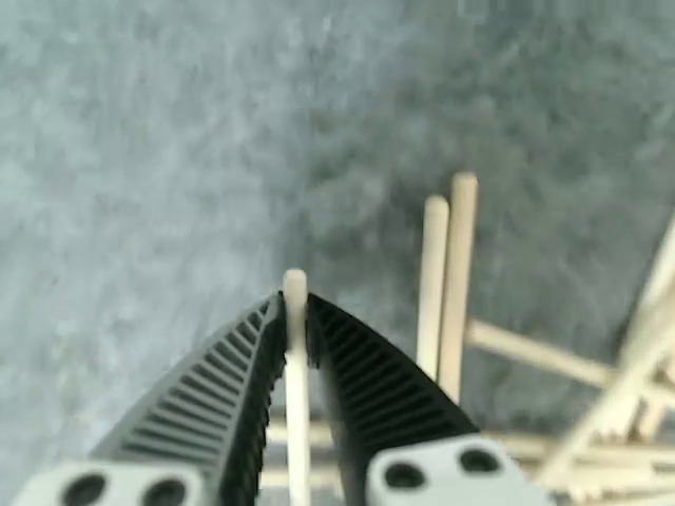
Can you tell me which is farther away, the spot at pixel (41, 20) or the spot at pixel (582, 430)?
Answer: The spot at pixel (582, 430).
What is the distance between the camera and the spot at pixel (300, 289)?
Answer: 13.4 cm.
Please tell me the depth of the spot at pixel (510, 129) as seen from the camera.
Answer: 12.0 cm.
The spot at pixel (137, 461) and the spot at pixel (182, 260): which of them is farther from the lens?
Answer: The spot at pixel (182, 260).
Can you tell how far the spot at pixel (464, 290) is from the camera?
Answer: 13.8 cm.
